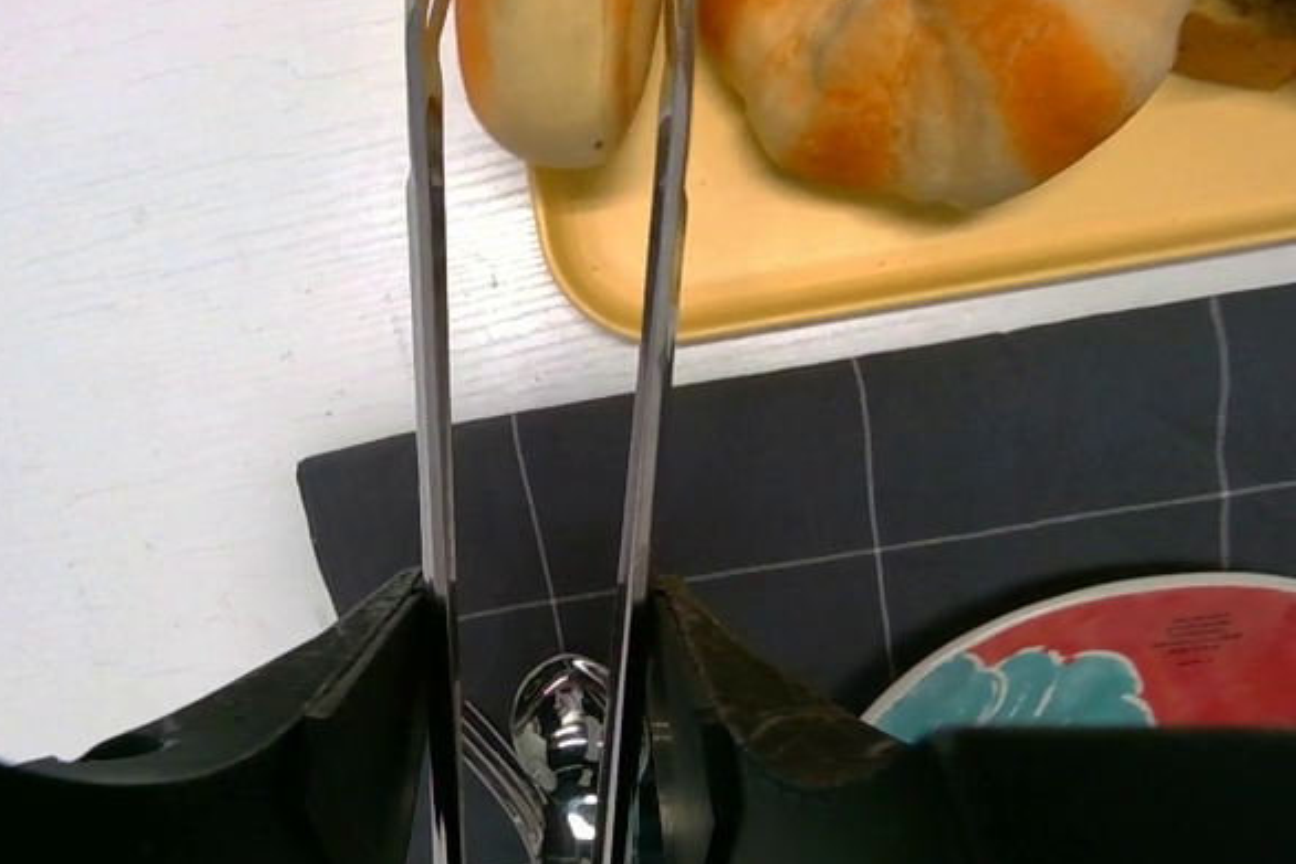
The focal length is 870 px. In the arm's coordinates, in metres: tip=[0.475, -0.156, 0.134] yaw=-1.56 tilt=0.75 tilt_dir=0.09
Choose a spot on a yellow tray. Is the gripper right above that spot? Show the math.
Yellow tray: at (1195, 177)
Spot straight below the gripper: (583, 500)
Error right in the image ~ 0.163 m
Error up in the image ~ 0.089 m
Image right, in the arm's axes = (cos(yaw), sin(yaw)) = (cos(-1.56), sin(-1.56)) = (0.011, -1.000)
Image up, in the arm's axes = (-sin(yaw), cos(yaw)) = (1.000, 0.011)
Move = error right * image right + error up * image up = 0.163 * (0.011, -1.000) + 0.089 * (1.000, 0.011) = (0.091, -0.162) m
New position = tip + move = (0.475, -0.156) + (0.091, -0.162) = (0.566, -0.318) m
Distance to move = sqrt(0.091**2 + (-0.162)**2) = 0.186 m
Lined up (within 0.02 m)? 0.186 >= 0.02, so no
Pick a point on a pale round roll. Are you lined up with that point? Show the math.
Pale round roll: at (556, 32)
Spot straight below the gripper: (583, 500)
Error right in the image ~ -0.001 m
Error up in the image ~ 0.105 m
Image right, in the arm's axes = (cos(yaw), sin(yaw)) = (cos(-1.56), sin(-1.56)) = (0.011, -1.000)
Image up, in the arm's axes = (-sin(yaw), cos(yaw)) = (1.000, 0.011)
Move = error right * image right + error up * image up = -0.001 * (0.011, -1.000) + 0.105 * (1.000, 0.011) = (0.105, 0.002) m
New position = tip + move = (0.475, -0.156) + (0.105, 0.002) = (0.580, -0.154) m
Distance to move = sqrt(0.105**2 + 0.002**2) = 0.105 m
Lined up (within 0.02 m)? 0.105 >= 0.02, so no
